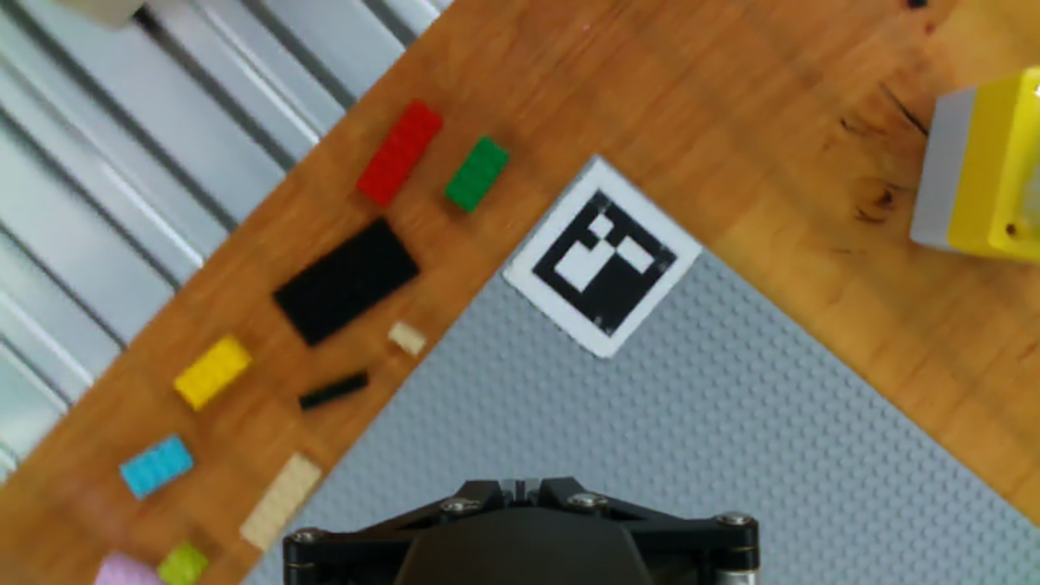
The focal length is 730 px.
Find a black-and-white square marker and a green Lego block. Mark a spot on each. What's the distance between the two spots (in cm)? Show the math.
Black-and-white square marker: pixel (608, 254), depth ≈ 34.5 cm
Green Lego block: pixel (481, 168), depth ≈ 33.4 cm
Gap in the image plane ≈ 7.0 cm
Depth gap = 34.5 - 33.4 = 1.1 cm
Straight-line distance = √(gap in the image plane² + depth gap²) = √(7.0² + 1.1²) = 7.1 cm
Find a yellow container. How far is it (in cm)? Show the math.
Pixel: (977, 212)
Opposite edges: (975, 88), (975, 254)
Span in the image = 254 - 88 = 166 px
Physical span ≈ 7.1 cm
Depth = focal length × physical span / span in the image = 730 × 7.1 / 166 = 31.2 cm
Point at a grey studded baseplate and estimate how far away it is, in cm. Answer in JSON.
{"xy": [706, 424], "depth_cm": 35.7}
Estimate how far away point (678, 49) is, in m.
0.338
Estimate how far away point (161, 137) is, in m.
0.344
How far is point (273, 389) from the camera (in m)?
0.356
